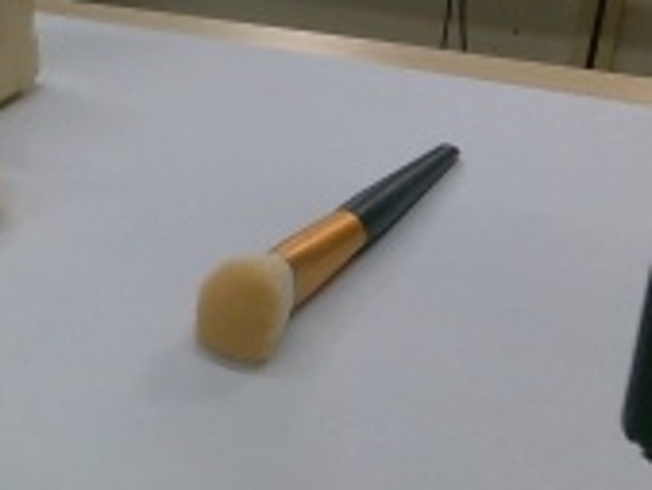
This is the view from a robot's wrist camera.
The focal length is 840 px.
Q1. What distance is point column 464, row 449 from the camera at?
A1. about 24.0 centimetres

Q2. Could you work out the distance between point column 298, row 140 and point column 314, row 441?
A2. about 19.9 centimetres

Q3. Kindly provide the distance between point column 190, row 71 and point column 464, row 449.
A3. about 31.0 centimetres

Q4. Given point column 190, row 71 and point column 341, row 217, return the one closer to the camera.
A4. point column 341, row 217

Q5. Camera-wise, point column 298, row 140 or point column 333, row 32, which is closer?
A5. point column 298, row 140

